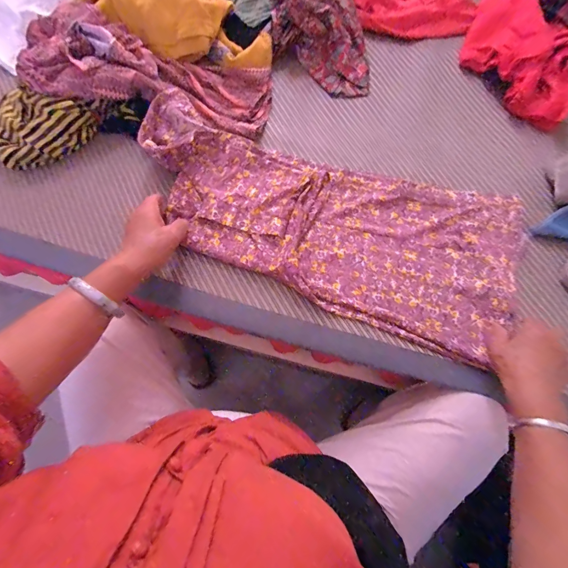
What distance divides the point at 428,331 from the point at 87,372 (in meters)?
0.498

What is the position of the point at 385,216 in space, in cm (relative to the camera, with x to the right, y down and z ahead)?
(16.8, -11.2, 52.8)

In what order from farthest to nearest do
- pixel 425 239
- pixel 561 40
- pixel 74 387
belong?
pixel 561 40, pixel 425 239, pixel 74 387

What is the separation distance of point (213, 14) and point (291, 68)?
0.157 meters

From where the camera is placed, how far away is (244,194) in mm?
517

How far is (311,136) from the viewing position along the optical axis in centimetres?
59.4

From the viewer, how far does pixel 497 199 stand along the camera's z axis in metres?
0.532

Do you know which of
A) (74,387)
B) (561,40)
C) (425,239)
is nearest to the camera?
(74,387)

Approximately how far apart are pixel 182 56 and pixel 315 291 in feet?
1.589

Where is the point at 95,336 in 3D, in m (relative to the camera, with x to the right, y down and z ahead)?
(-0.223, 0.062, 0.373)

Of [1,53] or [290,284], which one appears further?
[1,53]

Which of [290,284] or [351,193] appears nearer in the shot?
[290,284]

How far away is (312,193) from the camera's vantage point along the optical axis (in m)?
0.525

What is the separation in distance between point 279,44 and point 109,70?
0.971 ft

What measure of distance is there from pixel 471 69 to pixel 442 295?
459mm

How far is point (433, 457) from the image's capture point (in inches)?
16.44

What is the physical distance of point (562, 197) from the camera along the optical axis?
0.511 m

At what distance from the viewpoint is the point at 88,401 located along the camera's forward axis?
1.462 feet

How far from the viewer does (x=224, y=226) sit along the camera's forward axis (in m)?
0.500

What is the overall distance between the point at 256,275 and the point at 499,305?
373 millimetres

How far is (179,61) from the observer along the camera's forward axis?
571 millimetres

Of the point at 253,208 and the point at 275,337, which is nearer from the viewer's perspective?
the point at 253,208

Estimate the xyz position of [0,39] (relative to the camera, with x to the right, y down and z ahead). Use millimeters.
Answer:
(-521, -449, 582)
